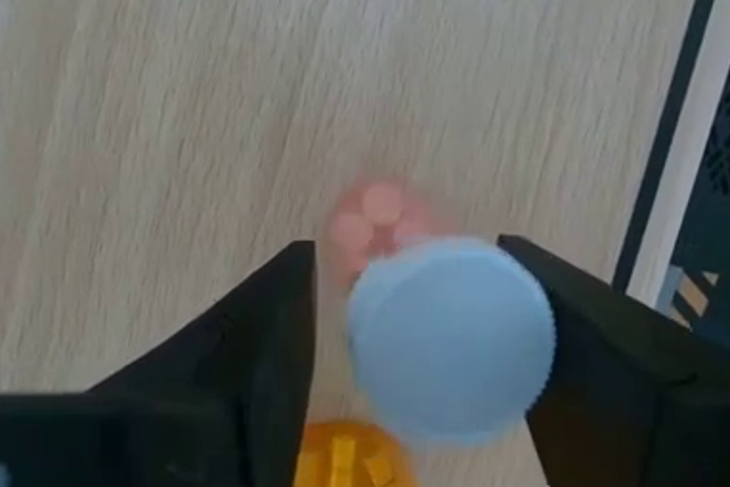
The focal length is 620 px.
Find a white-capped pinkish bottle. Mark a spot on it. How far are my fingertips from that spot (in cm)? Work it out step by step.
Where the fingertips would meet: pixel (406, 265), depth ≈ 10.9 cm
White-capped pinkish bottle: pixel (453, 342), depth ≈ 7.9 cm
Forward = object depth - fingertip depth = 7.9 - 10.9 = -3.0 cm
Right of the fingertips ≈ 0.3 cm
Down from the fingertips ≈ 0.5 cm
Distance = √(forward² + right² + down²) = √((-3.0)² + 0.3² + 0.5²) = 3.1 cm
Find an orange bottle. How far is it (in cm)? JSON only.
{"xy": [348, 465], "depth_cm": 13.2}
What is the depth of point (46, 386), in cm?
12.9
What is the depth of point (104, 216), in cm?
12.7
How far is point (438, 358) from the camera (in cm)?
7.9
